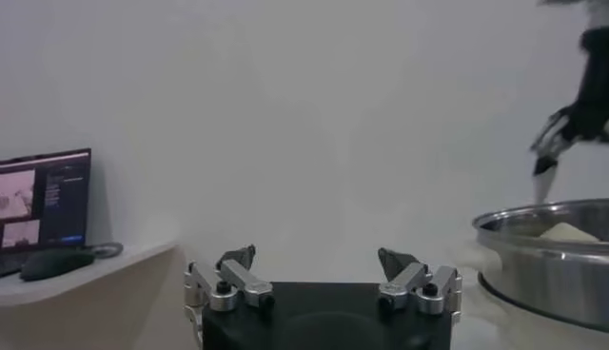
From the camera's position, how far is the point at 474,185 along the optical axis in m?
0.668

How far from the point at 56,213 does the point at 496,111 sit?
106.8 cm

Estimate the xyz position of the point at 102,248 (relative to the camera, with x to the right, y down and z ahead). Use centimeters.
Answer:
(-41.0, 13.9, 63.1)

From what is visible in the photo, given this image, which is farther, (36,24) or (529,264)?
(36,24)

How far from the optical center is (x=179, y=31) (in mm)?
789

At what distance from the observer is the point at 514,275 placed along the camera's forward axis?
0.313m

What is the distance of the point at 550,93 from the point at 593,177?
187 mm

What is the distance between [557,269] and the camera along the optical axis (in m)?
0.277

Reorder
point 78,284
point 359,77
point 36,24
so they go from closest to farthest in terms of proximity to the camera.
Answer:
point 78,284 < point 359,77 < point 36,24

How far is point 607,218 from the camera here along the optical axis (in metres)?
0.425

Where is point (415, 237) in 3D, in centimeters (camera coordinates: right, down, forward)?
(24.3, 12.5, 68.8)

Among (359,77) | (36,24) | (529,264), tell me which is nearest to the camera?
(529,264)

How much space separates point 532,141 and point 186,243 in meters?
0.813

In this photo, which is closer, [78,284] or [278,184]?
[78,284]

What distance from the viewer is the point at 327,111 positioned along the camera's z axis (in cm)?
72.2

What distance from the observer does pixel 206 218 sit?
2.517 ft

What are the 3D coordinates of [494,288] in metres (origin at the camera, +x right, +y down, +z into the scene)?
(0.213, 0.122, 0.349)

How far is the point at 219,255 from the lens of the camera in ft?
2.500

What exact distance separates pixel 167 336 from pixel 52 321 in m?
0.332

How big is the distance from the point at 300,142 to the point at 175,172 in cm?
32.3

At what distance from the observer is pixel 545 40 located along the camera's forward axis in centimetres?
64.9

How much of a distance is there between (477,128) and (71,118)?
3.318ft

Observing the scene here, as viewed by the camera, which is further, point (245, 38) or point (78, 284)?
point (245, 38)
